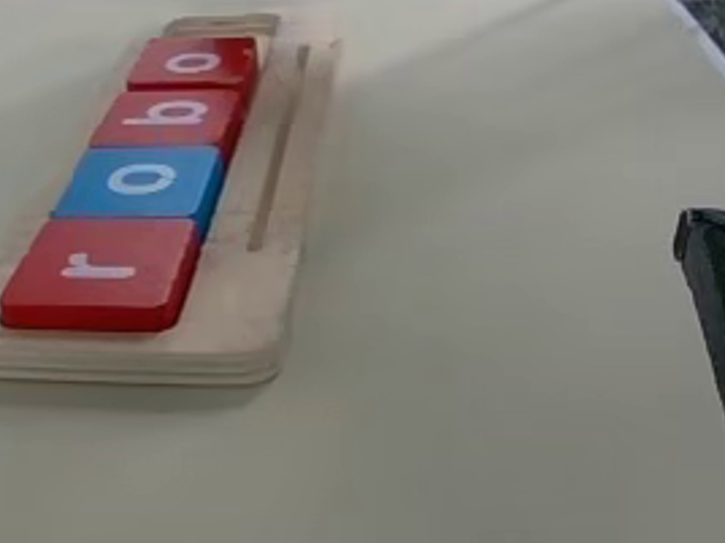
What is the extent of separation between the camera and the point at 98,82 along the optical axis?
0.286 m

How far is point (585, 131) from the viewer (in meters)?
0.260

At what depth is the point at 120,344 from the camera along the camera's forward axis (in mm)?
180

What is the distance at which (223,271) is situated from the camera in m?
0.196

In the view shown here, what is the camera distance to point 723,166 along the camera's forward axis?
244 millimetres

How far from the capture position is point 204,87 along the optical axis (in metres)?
0.257

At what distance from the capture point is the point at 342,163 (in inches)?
9.81

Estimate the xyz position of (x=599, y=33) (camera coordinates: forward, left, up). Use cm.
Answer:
(30.5, -6.7, 6.8)

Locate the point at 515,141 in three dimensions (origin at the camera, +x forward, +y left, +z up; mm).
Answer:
(256, -36, 31)

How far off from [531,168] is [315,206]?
0.166ft

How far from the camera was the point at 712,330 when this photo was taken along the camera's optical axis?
0.338ft

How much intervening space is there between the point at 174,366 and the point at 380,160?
8.9 cm

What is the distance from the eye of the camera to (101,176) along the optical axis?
21.7cm

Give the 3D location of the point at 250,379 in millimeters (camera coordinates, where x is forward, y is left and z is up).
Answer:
(180, 19, -18)
